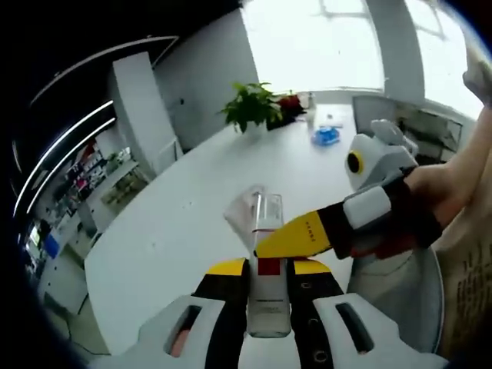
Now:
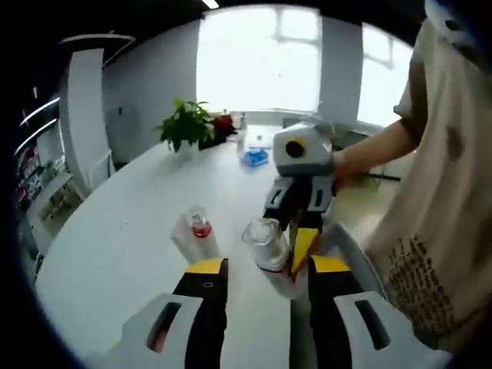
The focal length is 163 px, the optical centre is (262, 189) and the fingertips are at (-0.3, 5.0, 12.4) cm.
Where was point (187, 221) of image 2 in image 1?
[244, 201]
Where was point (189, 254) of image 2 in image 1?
[246, 235]
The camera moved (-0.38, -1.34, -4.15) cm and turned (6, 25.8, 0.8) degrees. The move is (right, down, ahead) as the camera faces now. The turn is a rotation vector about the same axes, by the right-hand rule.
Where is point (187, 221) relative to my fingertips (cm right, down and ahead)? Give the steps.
Same point in image 1: (244, 201)
Lens distortion: too large to triangulate
Depth by eye ≈ 26.8 cm
Right of the camera ≈ -13.5 cm
Down from the camera ≈ 5.9 cm
From the fingertips = (right, down, depth) − fingertips = (-13.5, 5.9, 26.8) − (-0.3, 5.0, 12.4) = (-13.2, 0.9, 14.4) cm
Between the fingers? no
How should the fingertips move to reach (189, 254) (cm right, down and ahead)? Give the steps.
Same point in image 1: (246, 235)
Lens distortion: too large to triangulate
Depth by eye ≈ 25.9 cm
Right of the camera ≈ -13.2 cm
Down from the camera ≈ 11.8 cm
From the fingertips = (right, down, depth) − fingertips = (-13.2, 11.8, 25.9) − (-0.3, 5.0, 12.4) = (-12.9, 6.8, 13.5) cm
Between the fingers? no
